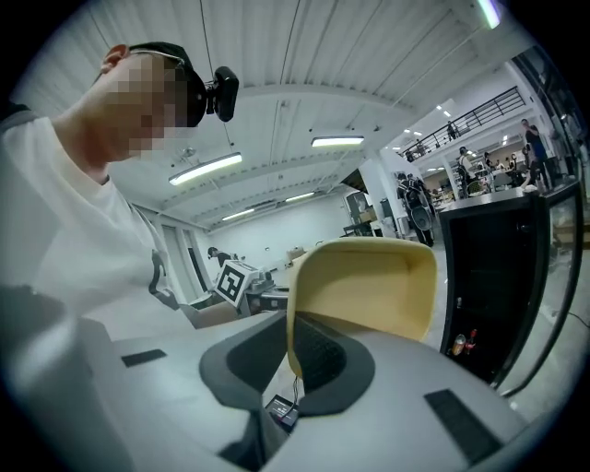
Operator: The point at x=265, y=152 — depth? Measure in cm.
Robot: about 245.2 centimeters
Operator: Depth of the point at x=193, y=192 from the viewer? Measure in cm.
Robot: about 264.5 centimeters
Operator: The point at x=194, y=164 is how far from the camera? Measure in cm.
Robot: about 166.3 centimeters
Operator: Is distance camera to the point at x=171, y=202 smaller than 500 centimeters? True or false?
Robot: true
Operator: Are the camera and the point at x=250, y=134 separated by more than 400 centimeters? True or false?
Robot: false
